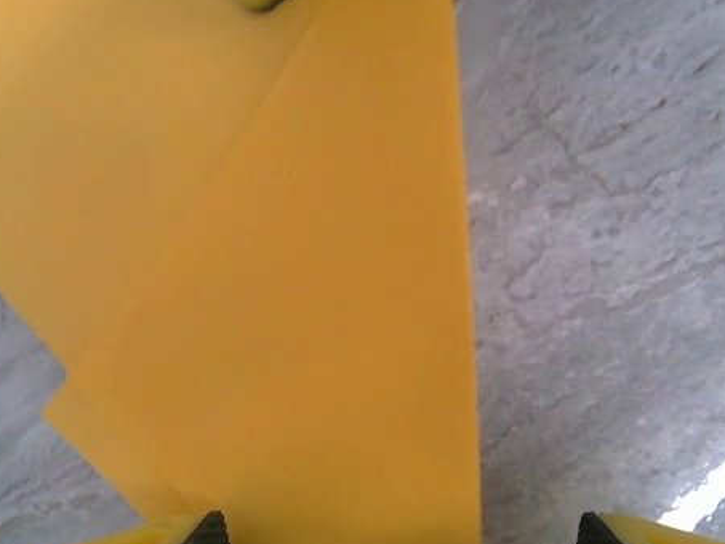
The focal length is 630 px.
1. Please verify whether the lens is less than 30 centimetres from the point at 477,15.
yes
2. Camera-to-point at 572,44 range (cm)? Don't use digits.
twelve centimetres
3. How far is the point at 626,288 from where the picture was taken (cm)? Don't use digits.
eleven centimetres
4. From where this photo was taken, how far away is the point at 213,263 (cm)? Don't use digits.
twelve centimetres
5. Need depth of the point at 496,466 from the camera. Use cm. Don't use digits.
eleven centimetres
